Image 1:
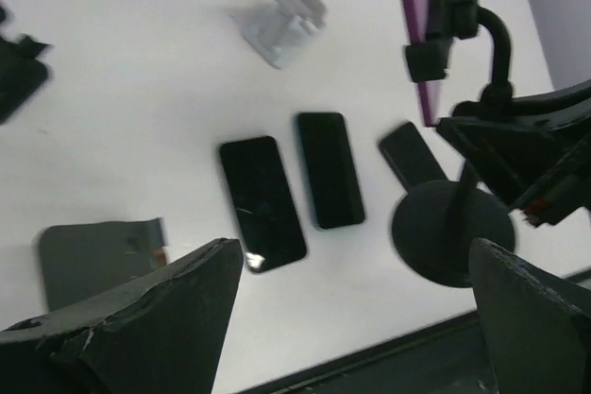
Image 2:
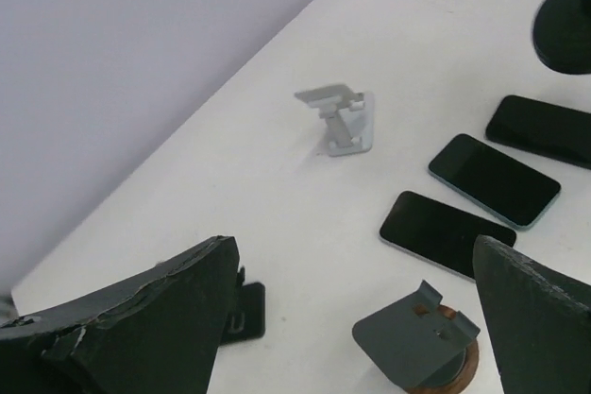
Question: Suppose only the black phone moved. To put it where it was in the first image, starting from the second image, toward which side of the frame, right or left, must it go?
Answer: left

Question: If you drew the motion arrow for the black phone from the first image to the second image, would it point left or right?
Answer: right

